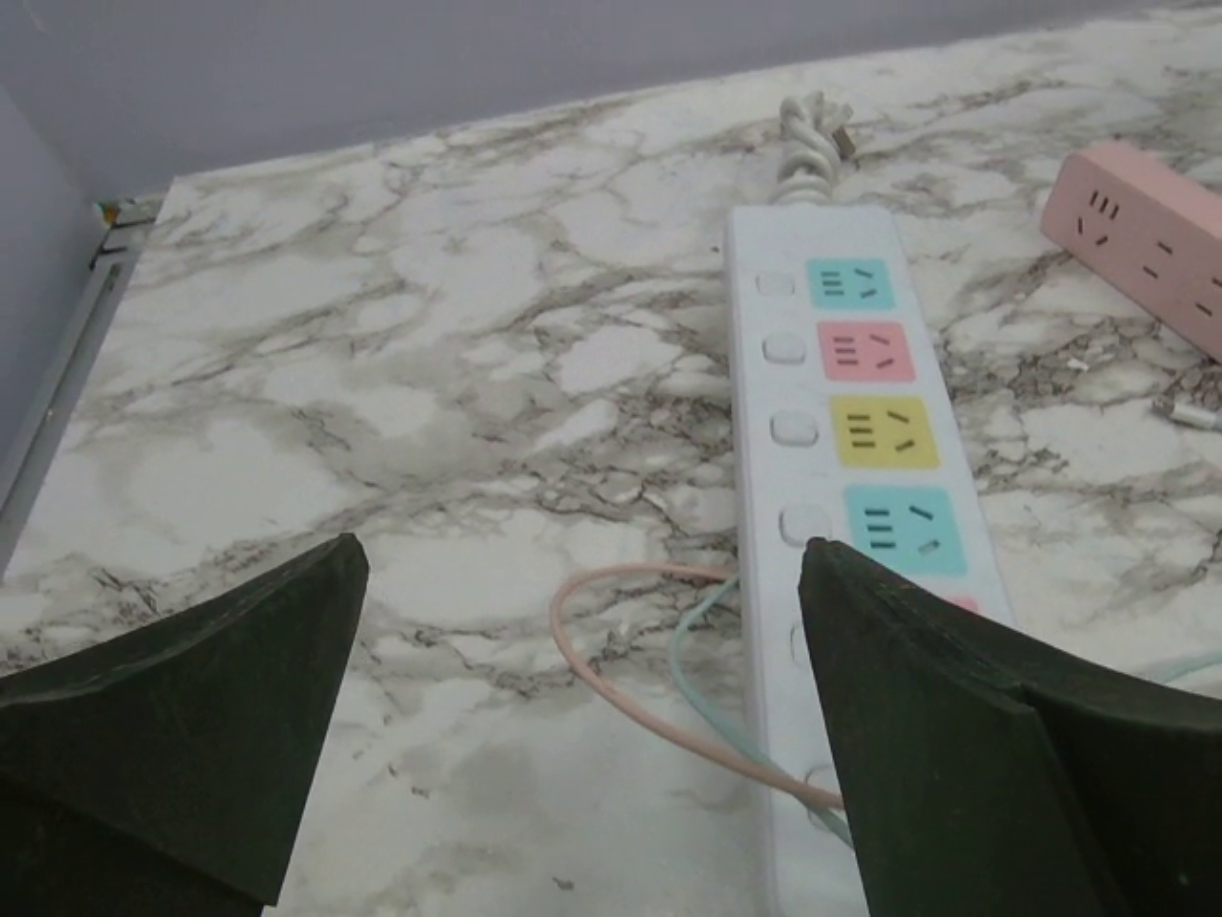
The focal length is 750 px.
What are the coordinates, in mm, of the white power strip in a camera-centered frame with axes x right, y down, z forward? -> (81, -3, 258)
